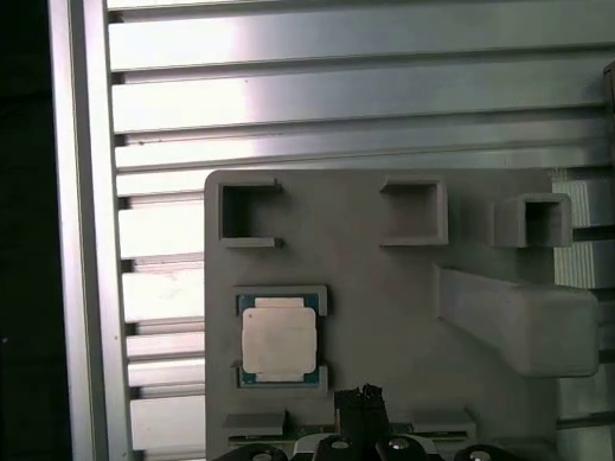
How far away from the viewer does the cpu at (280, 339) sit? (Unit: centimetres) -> 27.5 cm.
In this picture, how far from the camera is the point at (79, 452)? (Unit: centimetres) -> 29.9 cm.
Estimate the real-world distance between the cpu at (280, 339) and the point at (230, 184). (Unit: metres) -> 0.094 m.
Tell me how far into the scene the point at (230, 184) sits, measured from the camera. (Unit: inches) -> 10.1 in.
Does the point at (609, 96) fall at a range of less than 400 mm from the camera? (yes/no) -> Yes.
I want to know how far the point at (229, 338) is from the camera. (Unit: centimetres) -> 29.1 cm.
